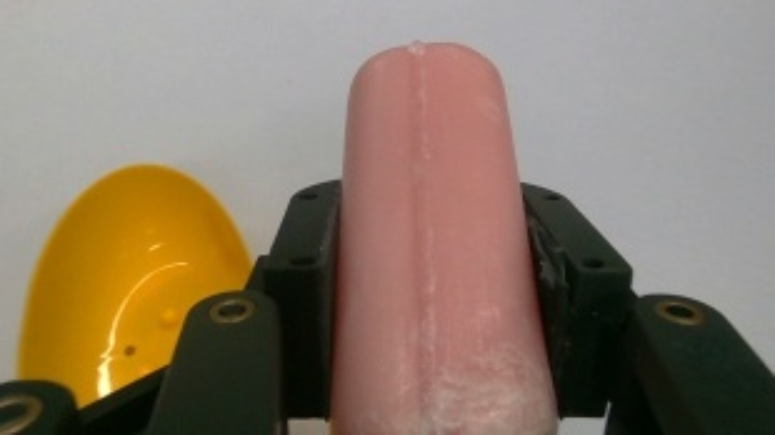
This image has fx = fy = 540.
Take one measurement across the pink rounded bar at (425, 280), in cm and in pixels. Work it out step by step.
Real span ≈ 3.2 cm
Endpoints: (338, 280), (533, 280)
Apparent span = 533 - 338 = 195 px
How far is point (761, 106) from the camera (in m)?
0.30
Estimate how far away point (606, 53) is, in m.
0.31
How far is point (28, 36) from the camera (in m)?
0.28
